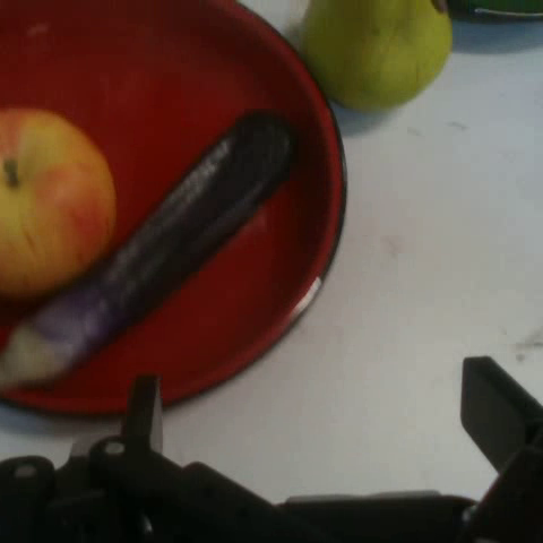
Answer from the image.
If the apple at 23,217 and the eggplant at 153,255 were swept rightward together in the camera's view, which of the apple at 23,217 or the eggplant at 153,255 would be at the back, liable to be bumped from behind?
the apple
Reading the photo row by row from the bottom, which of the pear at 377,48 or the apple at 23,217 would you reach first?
the apple
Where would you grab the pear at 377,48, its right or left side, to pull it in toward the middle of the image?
left
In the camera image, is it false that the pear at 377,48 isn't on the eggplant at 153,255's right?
yes
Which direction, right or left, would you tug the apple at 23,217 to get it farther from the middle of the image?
left
